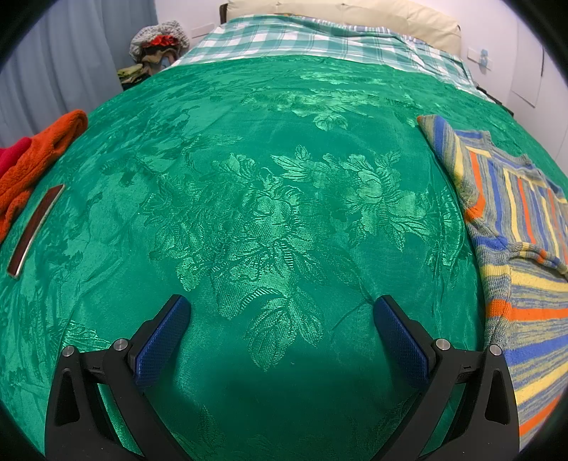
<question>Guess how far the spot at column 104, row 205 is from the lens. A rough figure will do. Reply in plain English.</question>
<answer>Somewhere near 6 in.</answer>
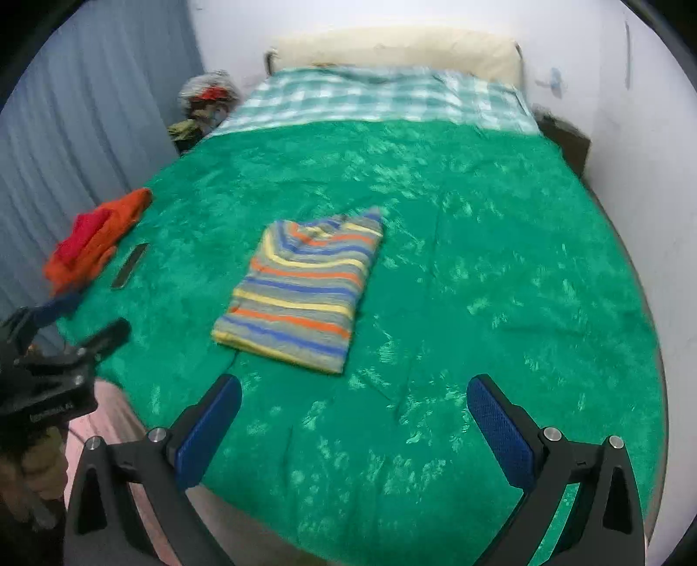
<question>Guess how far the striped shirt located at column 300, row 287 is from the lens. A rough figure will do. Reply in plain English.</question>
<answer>Somewhere near 14 in.</answer>
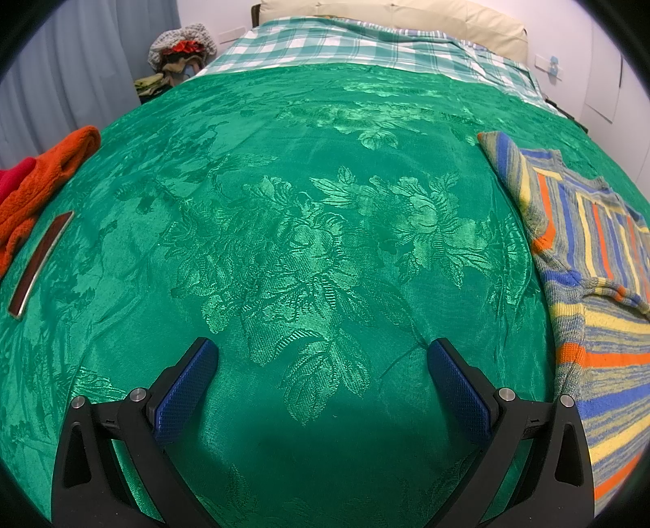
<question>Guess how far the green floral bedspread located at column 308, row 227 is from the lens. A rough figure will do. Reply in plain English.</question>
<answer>Somewhere near 5 in.</answer>
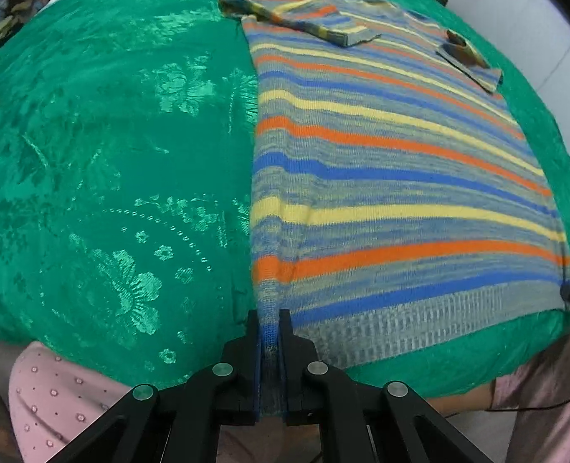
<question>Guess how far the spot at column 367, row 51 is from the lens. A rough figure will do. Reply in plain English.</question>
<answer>Somewhere near 8 in.</answer>
